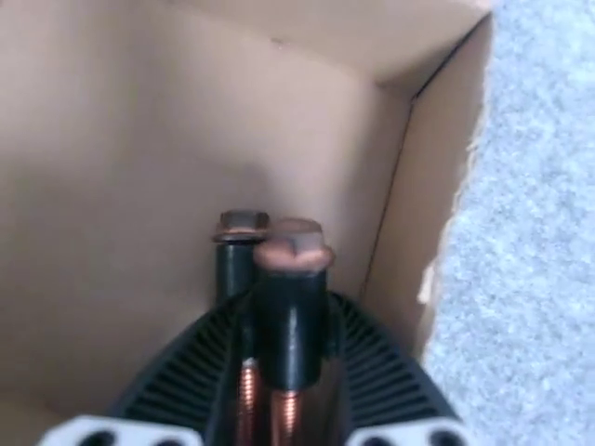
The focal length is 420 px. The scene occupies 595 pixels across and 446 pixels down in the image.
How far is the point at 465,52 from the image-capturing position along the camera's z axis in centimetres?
12.4

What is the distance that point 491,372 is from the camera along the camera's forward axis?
149 millimetres

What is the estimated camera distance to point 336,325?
0.11 m

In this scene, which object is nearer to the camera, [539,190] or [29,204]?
[29,204]

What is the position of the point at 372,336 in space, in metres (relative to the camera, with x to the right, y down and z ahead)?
(0.015, 0.027, 0.101)

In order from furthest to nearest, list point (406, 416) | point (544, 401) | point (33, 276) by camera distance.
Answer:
point (544, 401), point (33, 276), point (406, 416)

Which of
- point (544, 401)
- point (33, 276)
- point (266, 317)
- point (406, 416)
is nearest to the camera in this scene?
point (406, 416)

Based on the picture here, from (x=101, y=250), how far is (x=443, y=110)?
0.12 m

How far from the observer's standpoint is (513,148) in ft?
0.54

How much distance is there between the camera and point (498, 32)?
0.17 meters

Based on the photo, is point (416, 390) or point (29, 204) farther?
point (29, 204)

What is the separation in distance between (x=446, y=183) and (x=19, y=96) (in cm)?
13.7

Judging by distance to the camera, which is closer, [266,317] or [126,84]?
[266,317]

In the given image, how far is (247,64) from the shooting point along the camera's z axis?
0.15m

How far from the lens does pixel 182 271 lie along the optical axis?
0.14 meters

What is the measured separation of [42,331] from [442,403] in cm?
11.7

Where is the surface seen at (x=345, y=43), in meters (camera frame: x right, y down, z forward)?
(0.012, -0.060, 0.139)

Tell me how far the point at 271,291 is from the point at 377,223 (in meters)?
0.06

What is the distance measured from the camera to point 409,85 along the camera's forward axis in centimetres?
15.2

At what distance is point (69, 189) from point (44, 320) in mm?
41

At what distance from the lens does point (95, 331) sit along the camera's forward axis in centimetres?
13.1

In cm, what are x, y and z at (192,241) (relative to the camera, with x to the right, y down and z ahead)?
(-3.8, 0.6, 13.9)

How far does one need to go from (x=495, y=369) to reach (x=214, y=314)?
0.342ft
